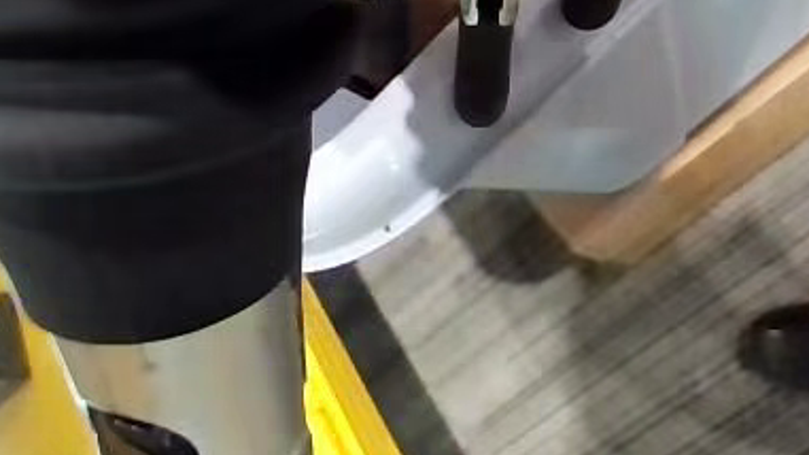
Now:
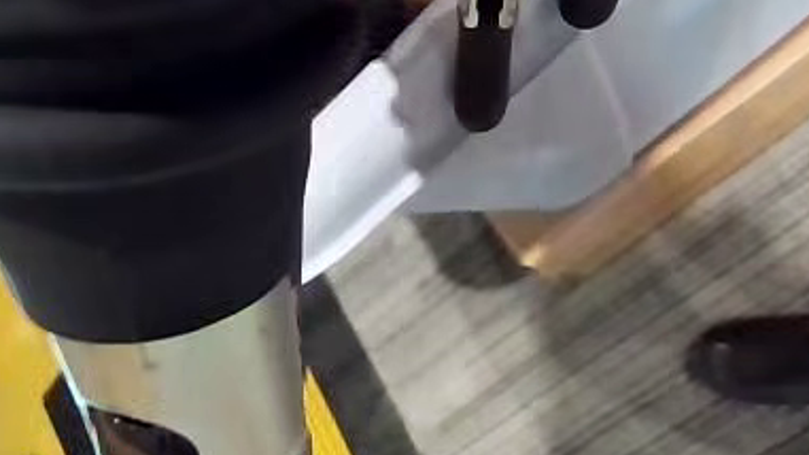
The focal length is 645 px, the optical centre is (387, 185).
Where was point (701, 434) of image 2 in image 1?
[757, 424]
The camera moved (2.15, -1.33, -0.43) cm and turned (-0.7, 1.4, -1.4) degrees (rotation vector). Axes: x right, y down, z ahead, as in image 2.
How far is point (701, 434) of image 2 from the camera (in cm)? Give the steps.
In image 1: (757, 424)
Lens distortion: small
Without the rotation = (757, 424) rotated by (0.7, -1.4, 1.4) degrees = (729, 421)
Parallax in x = 729 - 701 = 28 px
Pixels from centre = 729 - 387 = 342 px
Depth = (focal length * move right - pixels from centre * move ahead) / parallax = (645 * 2.15 - 342 * (-0.43)) / 28 = (1386.75 - (-147.06)) / 28 = 1533.81 / 28 = 54.8 cm
